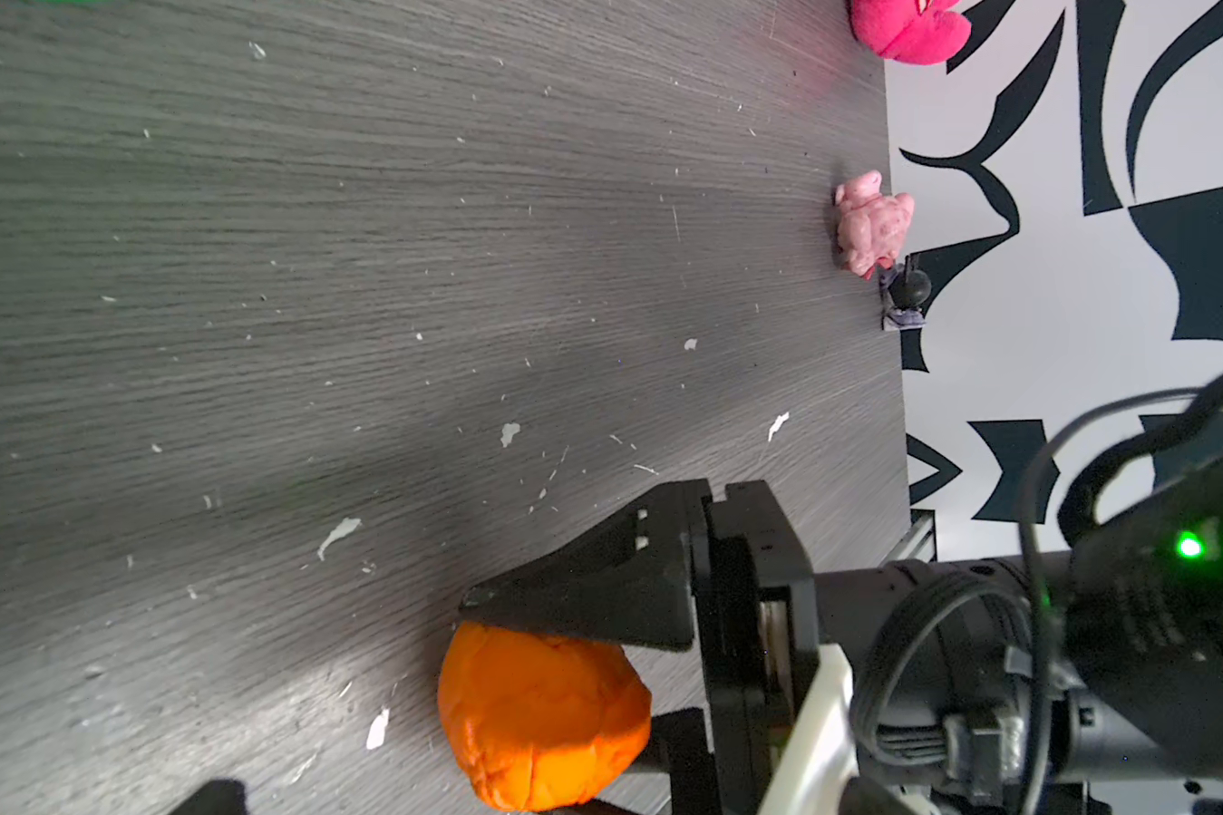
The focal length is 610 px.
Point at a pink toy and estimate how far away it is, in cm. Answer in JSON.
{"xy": [876, 215], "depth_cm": 44.0}
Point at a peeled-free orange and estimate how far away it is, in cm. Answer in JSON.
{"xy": [543, 703], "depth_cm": 16.7}
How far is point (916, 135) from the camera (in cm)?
60.0
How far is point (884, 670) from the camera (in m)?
0.155
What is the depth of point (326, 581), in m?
0.179
